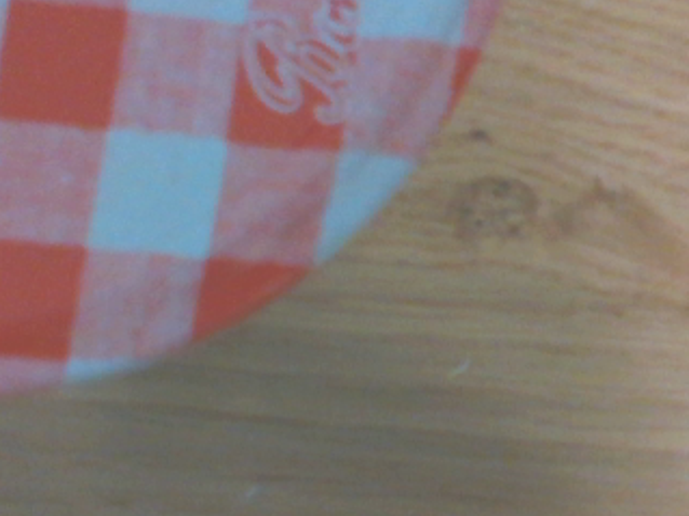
What distance is the spot at (610, 432) from the camera at?

213 mm.

So how far away from us is the spot at (603, 417) in this picture?

213 mm.

How far is the spot at (292, 322) from where the picture was taken?

210 mm.

Tell me how far into the scene the spot at (538, 33) sits, measured from the camera.

219 mm.

What distance is the spot at (538, 491) from the camera at?

211 mm.

distance the spot at (603, 417) and the spot at (538, 33)

64 mm.

What's the depth of the spot at (649, 11) in this frame?

221 mm.

how far is the spot at (538, 491) from the spot at (610, 432) in real life

15 mm.

